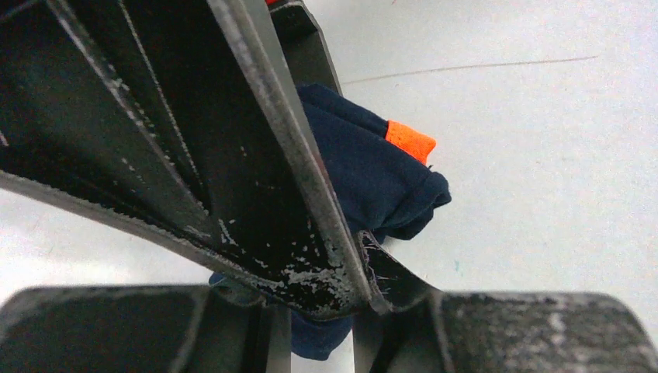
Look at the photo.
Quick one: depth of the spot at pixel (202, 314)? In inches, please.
1.3 inches

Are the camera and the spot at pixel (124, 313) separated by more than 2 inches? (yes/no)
no

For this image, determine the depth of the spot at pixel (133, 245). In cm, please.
20.4 centimeters

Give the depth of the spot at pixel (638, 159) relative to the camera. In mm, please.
120 millimeters

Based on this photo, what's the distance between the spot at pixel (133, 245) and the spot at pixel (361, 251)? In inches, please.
6.5 inches

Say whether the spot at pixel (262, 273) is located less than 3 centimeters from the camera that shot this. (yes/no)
no

